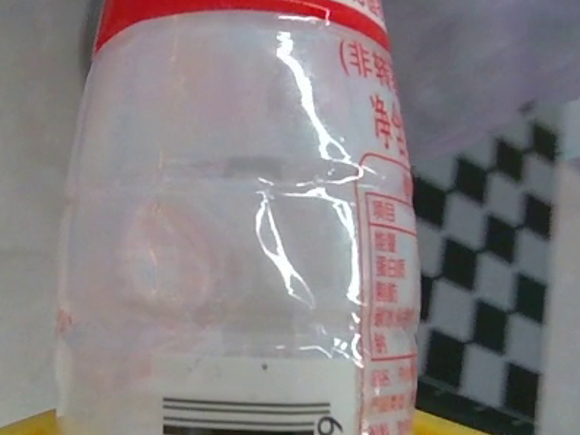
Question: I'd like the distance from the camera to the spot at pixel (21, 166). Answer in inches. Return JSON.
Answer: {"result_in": 14.8}

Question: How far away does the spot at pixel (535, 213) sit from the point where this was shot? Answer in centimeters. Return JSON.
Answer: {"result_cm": 54.8}

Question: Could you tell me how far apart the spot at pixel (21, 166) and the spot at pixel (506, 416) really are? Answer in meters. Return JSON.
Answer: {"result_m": 0.412}

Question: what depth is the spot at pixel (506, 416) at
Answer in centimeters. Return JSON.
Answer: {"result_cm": 47.0}

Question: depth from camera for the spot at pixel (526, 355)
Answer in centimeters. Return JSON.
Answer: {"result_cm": 49.7}

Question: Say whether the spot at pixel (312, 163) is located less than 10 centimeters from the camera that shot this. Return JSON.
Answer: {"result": true}

